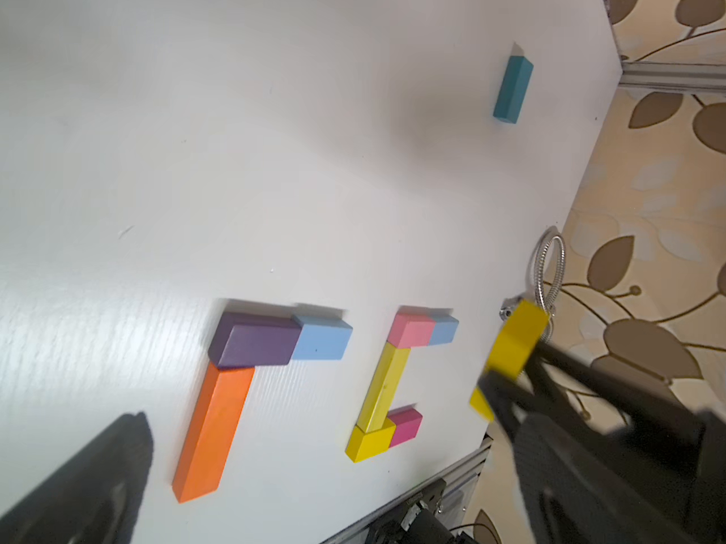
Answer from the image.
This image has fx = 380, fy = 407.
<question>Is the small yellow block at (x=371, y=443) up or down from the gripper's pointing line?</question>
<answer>down</answer>
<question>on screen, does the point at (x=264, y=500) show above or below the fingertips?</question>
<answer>below</answer>
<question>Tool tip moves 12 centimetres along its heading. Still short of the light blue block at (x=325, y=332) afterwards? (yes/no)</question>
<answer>yes</answer>
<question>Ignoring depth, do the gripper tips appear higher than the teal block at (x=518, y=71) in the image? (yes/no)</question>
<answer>no</answer>
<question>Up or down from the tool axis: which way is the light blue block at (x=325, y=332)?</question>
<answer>down</answer>
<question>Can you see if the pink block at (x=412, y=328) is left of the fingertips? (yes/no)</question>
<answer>no</answer>
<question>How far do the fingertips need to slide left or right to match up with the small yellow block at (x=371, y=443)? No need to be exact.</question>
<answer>4 centimetres to the right</answer>
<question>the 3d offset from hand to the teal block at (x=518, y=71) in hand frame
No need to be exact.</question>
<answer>19 centimetres to the right, 4 centimetres up and 35 centimetres forward</answer>
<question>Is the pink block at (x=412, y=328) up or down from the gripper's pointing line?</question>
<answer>down</answer>
